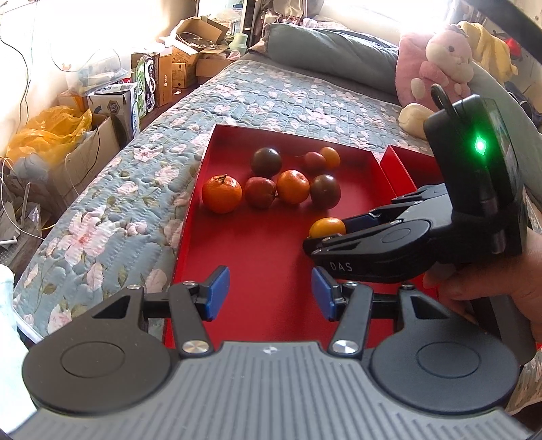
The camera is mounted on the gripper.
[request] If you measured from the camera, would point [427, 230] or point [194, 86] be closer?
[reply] point [427, 230]
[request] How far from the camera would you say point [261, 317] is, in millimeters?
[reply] 196
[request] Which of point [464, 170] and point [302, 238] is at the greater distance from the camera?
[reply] point [302, 238]
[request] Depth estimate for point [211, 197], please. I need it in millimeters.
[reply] 246
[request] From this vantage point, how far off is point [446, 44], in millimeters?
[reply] 498
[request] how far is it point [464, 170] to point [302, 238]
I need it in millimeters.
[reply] 182
